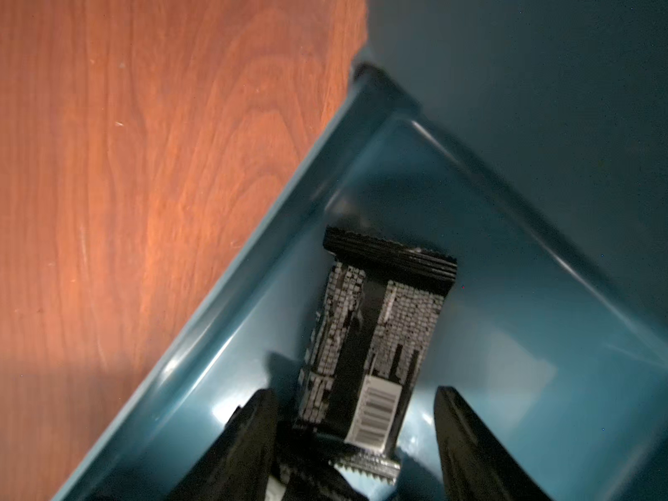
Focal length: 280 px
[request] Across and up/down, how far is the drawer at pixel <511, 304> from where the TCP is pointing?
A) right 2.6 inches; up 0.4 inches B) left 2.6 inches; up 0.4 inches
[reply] A)
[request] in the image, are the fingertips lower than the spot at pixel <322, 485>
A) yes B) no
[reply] B)
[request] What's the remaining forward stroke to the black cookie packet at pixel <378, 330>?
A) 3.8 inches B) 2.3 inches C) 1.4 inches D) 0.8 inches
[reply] D)
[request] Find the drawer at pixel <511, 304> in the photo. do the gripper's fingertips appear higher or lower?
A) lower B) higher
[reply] A)
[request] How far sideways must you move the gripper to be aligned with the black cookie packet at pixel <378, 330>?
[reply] right 0.2 inches
